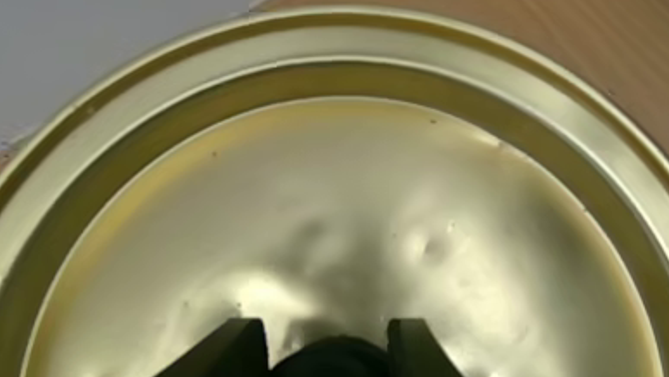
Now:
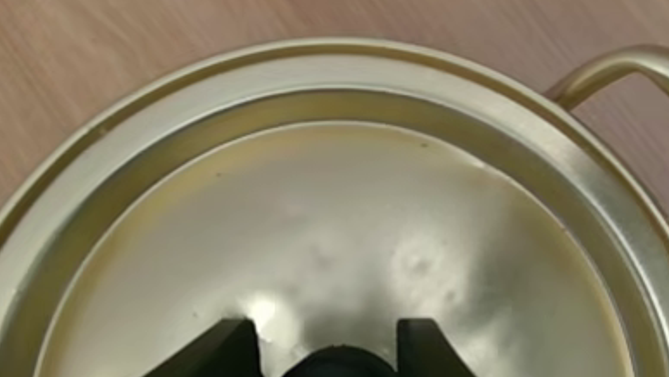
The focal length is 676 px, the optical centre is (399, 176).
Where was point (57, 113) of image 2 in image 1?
hidden
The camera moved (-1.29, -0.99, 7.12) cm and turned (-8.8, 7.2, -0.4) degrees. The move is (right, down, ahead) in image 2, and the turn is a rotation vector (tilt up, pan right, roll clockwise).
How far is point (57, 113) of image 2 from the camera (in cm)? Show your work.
Same point in image 1: hidden, so can't triangulate
Depth ~ 23.2 cm
